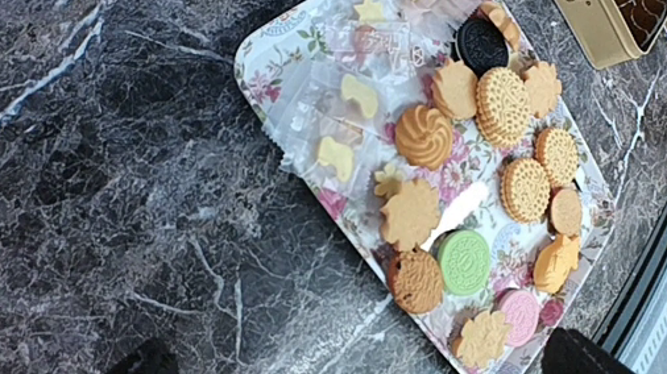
**Question:** Should the camera swing left or right to carry the golden cookie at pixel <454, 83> away from the centre of the view?
**Answer:** left

**Question:** In an unaltered print of this photo, which half, right or left, should you tell a friend to check for the golden cookie?
**Answer:** right

**Question:** If a spotlight crossed the photo starting at the right edge, would it light the gold tin at pixel <618, 1> before or after lighting the centre?
**Answer:** before

